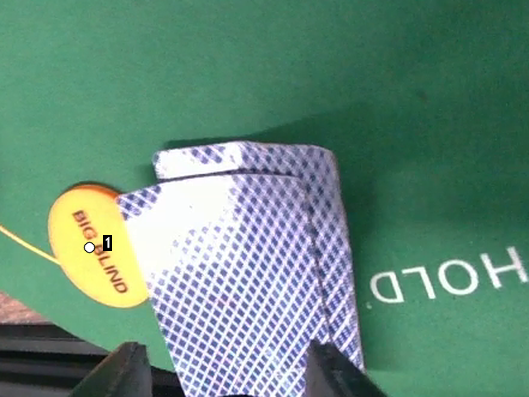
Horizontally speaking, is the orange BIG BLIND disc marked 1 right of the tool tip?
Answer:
No
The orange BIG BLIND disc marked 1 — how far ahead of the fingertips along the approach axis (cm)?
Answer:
Something like 7.6 cm.
